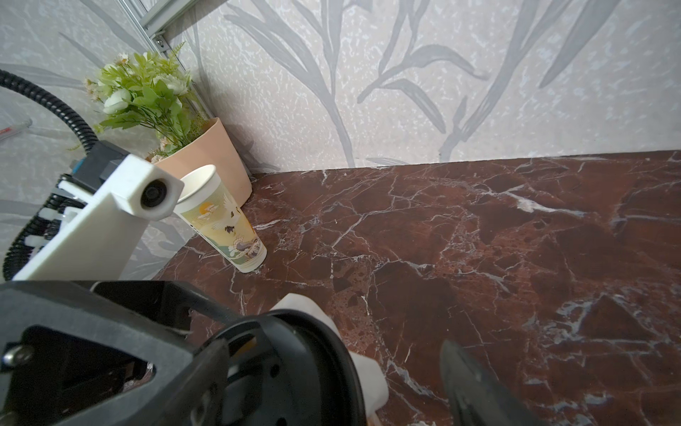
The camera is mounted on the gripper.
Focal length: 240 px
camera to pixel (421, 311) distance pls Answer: Pixel (421, 311) sits about 27.3 cm away.
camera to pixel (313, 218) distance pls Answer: Pixel (313, 218) sits about 47.2 cm away.
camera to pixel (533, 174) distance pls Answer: Pixel (533, 174) sits about 34.6 cm away.
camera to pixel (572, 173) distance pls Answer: Pixel (572, 173) sits about 32.4 cm away.
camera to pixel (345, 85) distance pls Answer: Pixel (345, 85) sits about 46.0 cm away.
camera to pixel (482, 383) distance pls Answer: Pixel (482, 383) sits about 7.0 cm away.
